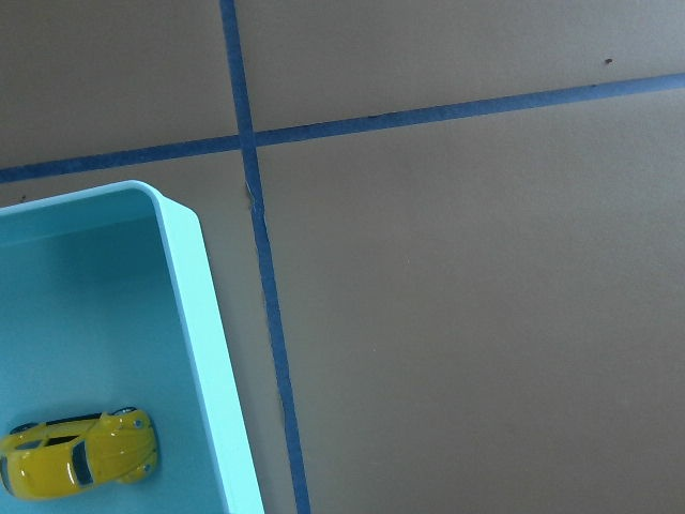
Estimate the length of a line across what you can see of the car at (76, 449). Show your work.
True span: about 5.0 cm
Endpoints: (72, 418), (83, 491)
Span in pixels = sqrt((83 - 72)^2 + (491 - 418)^2) = 74 px
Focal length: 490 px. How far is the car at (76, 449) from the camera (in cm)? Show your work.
Distance from the camera = focal length * true span / span in pixels = 490 * 5.0 / 74 = 33.1 cm
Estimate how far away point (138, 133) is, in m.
0.344
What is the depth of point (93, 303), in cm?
34.9
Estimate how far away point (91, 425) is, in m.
0.340
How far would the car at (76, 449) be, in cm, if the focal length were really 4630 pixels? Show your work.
Distance from the camera = focal length * true span / span in pixels = 4630 * 5.0 / 74 = 312.8 cm
